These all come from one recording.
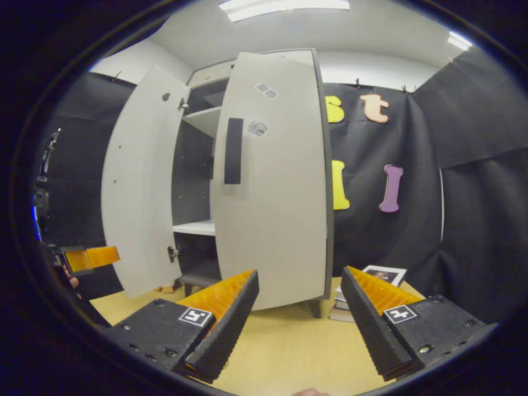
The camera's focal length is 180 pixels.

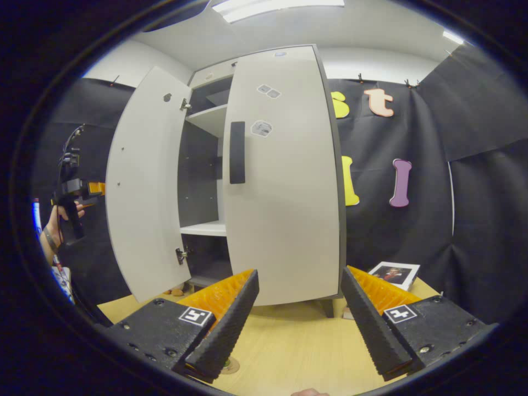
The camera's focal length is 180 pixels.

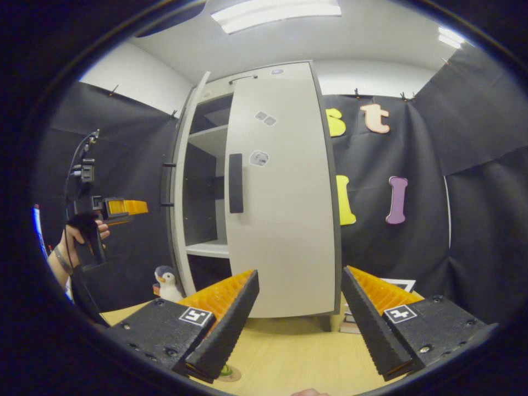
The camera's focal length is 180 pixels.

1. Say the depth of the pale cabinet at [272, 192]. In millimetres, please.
Close to 410 millimetres.
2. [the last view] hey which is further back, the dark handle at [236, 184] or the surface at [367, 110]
the surface at [367, 110]
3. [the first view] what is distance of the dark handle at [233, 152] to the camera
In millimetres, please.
About 338 millimetres from the camera.
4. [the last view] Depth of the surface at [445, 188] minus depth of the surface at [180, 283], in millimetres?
By about 120 millimetres.
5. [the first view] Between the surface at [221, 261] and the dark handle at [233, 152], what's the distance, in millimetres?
Somewhere around 253 millimetres.
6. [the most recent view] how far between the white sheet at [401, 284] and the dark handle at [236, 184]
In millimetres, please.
Close to 687 millimetres.
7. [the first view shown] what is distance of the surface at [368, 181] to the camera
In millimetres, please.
Its depth is about 781 millimetres.
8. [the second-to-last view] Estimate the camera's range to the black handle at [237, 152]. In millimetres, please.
Maybe 359 millimetres.
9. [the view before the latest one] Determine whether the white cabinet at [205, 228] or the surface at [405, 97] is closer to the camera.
The white cabinet at [205, 228] is closer to the camera.
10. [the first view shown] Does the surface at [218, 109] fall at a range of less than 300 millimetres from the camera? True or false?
False
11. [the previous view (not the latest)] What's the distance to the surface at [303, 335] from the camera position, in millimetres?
The camera is 339 millimetres from the surface at [303, 335].
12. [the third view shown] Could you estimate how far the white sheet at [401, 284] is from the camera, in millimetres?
Around 422 millimetres.
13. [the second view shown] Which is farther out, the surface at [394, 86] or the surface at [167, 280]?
I'd go with the surface at [394, 86].
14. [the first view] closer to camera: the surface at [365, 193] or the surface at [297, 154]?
I'd say the surface at [297, 154].
